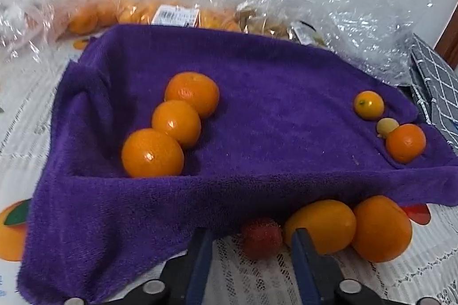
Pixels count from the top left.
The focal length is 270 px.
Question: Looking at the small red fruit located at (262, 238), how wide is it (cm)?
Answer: ~2.2 centimetres

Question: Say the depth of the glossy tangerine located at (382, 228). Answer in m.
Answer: ~0.140 metres

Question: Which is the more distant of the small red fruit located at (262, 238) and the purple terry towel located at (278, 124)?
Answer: The purple terry towel

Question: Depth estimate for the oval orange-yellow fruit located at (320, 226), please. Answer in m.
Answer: ~0.139 metres

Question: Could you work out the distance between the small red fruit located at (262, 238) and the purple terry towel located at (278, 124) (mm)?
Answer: ~118 millimetres

